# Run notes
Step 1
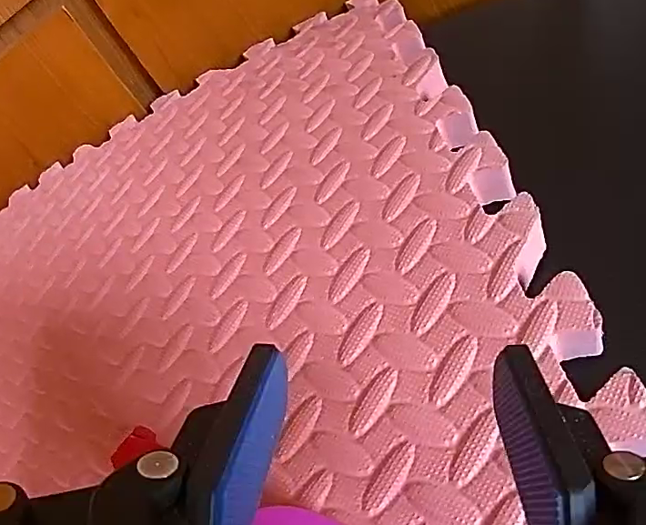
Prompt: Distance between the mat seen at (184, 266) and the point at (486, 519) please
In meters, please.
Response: 0.206 meters.

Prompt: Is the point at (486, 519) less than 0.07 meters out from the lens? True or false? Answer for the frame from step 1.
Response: False.

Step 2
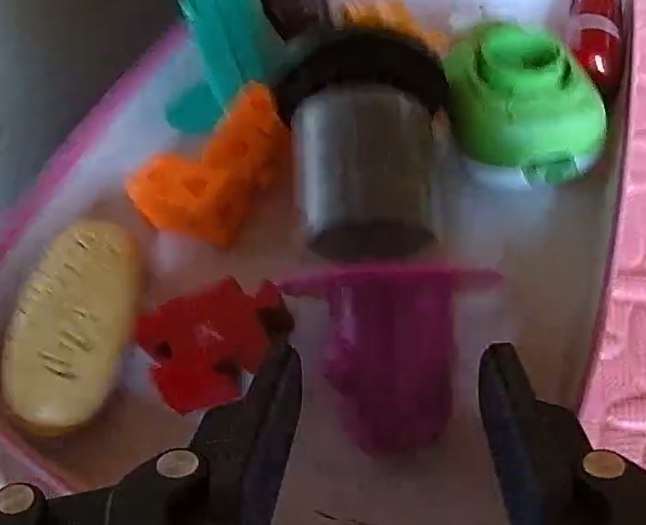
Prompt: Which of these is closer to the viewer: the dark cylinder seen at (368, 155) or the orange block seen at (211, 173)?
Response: The dark cylinder.

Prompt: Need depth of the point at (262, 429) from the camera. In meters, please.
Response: 0.092 meters.

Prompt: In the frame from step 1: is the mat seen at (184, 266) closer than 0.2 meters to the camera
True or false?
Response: False.

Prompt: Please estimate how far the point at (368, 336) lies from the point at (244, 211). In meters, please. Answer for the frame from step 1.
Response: 0.118 meters.

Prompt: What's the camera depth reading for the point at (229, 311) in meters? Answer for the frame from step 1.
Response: 0.267 meters.

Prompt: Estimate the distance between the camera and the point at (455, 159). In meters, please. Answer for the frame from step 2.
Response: 0.195 meters.

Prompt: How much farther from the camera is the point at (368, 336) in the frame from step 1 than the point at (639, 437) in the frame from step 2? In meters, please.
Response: 0.088 meters.

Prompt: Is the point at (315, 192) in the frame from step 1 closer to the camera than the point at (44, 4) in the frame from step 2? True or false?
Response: True.

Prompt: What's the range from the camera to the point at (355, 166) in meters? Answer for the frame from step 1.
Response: 0.287 meters.

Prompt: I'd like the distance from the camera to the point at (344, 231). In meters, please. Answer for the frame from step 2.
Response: 0.153 meters.

